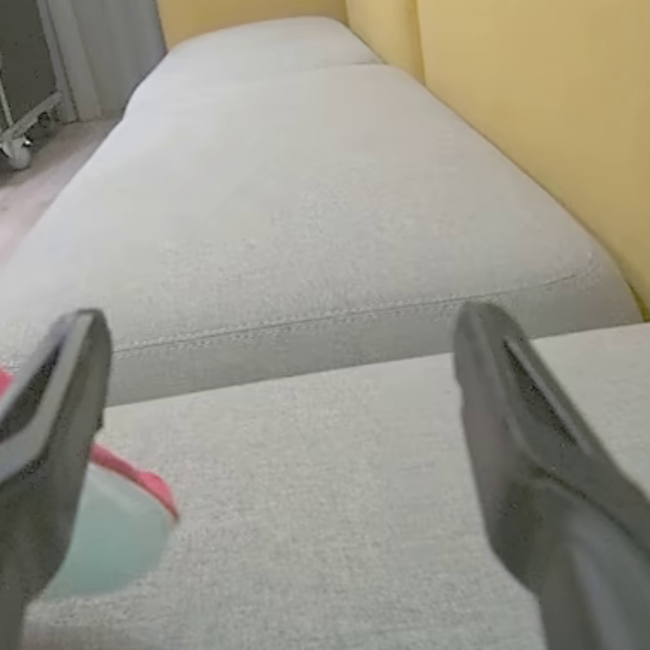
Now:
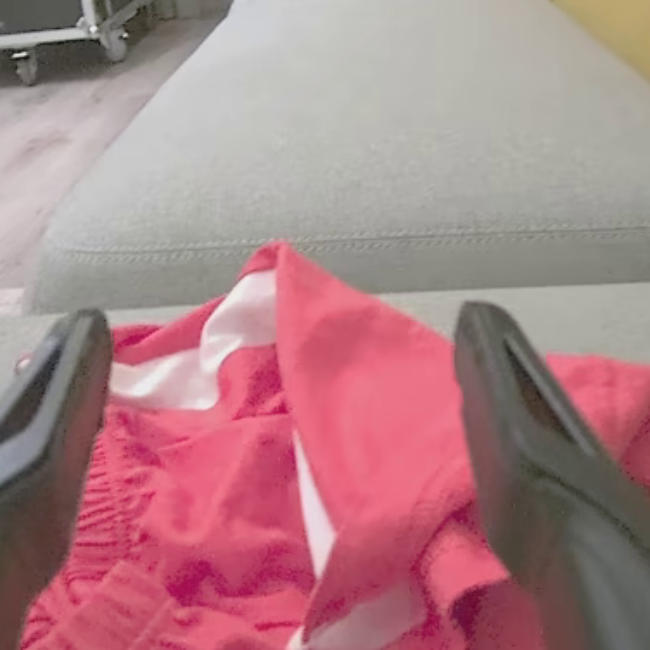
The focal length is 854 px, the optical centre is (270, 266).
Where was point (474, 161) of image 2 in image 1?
[344, 246]
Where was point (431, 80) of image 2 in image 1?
[306, 171]
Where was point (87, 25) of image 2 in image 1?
out of view
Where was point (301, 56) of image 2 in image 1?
[187, 157]
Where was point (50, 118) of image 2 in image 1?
out of view
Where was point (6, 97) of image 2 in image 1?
out of view
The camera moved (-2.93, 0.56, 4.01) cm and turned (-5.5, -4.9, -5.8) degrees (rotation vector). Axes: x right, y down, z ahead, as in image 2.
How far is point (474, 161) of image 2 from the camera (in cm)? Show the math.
Match in image 1: (344, 246)
Lens distortion: small
Without the rotation = (344, 246) rotated by (5.5, 4.9, 5.8) degrees = (425, 174)
Disparity in x = 425 - 474 = -49 px
Pixels from centre = 425 - 270 = 155 px
Depth = (focal length * move right - pixels from centre * move ahead) / disparity = (854 * (-2.93) - 155 * 4.01) / (-49) = (-2502.22 - 621.55) / (-49) = -3123.77 / (-49) = 63.8 cm
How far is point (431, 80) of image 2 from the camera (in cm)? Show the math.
Match in image 1: (306, 171)
Lens distortion: small
Without the rotation = (306, 171) rotated by (5.5, 4.9, 5.8) degrees = (395, 94)
Disparity in x = 395 - 431 = -36 px
Pixels from centre = 395 - 270 = 125 px
Depth = (focal length * move right - pixels from centre * move ahead) / disparity = (854 * (-2.93) - 125 * 4.01) / (-36) = (-2502.22 - 501.25) / (-36) = -3003.47 / (-36) = 83.4 cm
